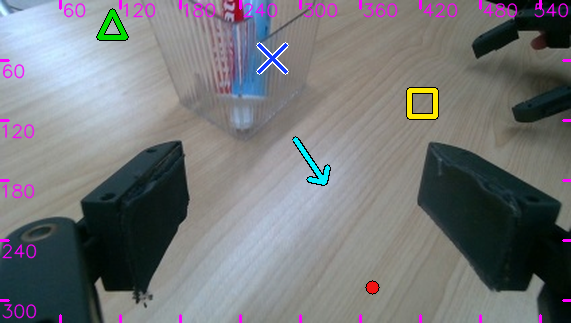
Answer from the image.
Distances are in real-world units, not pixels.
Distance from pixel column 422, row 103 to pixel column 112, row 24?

35.3 centimetres

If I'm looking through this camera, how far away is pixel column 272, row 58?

21.2 centimetres

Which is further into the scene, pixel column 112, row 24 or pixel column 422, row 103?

pixel column 112, row 24

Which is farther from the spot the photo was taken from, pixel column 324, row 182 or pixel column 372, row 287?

pixel column 324, row 182

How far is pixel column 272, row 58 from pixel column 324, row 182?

10.0 centimetres

